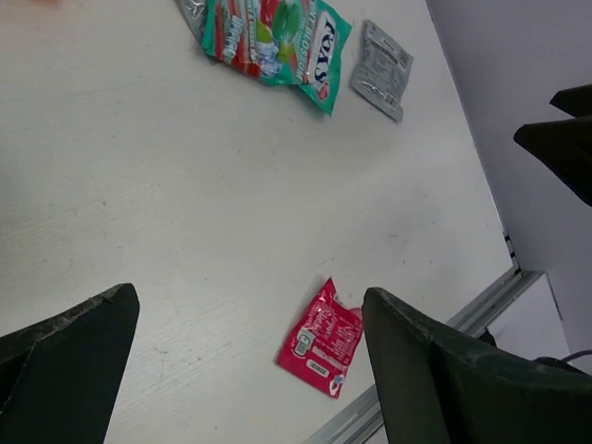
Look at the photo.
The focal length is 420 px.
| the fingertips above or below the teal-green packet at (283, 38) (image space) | Below |
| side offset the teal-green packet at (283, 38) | Right: 24 mm |
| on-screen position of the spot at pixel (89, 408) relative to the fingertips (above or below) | Below |
